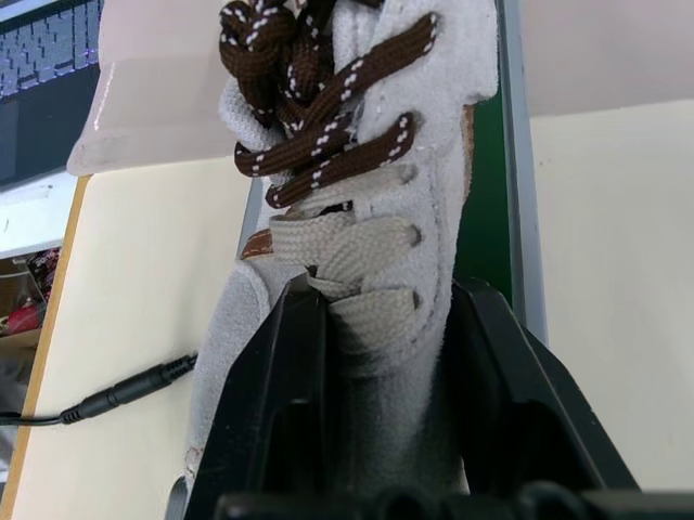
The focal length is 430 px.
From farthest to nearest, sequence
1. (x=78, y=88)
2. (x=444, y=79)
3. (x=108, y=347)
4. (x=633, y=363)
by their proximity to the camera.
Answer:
(x=78, y=88) → (x=108, y=347) → (x=633, y=363) → (x=444, y=79)

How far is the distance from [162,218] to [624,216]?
0.705 feet

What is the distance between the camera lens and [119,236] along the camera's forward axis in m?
0.22

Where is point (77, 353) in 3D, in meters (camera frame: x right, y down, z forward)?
(-0.127, 0.043, 0.201)

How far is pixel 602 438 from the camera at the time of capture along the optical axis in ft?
0.19

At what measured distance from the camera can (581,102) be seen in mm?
203

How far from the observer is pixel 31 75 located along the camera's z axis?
1.298 ft

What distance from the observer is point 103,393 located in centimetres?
18.9

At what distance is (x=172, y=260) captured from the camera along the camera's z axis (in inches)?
8.26

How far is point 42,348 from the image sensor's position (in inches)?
8.14

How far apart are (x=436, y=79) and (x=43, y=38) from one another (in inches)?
19.76

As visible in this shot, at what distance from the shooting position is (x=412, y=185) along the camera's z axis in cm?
6.6

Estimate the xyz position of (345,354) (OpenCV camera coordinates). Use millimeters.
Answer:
(0, 15, 69)

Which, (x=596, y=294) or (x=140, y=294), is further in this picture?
(x=140, y=294)

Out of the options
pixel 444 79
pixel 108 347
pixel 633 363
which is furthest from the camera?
pixel 108 347

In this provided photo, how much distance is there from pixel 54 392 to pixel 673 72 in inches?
13.00

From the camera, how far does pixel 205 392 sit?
0.314 feet

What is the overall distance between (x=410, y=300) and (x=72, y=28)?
1.638 feet

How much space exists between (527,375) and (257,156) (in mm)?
55

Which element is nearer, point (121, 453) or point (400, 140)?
point (400, 140)

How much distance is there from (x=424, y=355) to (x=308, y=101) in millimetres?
45

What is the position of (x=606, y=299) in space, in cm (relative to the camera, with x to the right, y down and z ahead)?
(10.1, 1.4, 16.5)

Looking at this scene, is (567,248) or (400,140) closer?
(400,140)
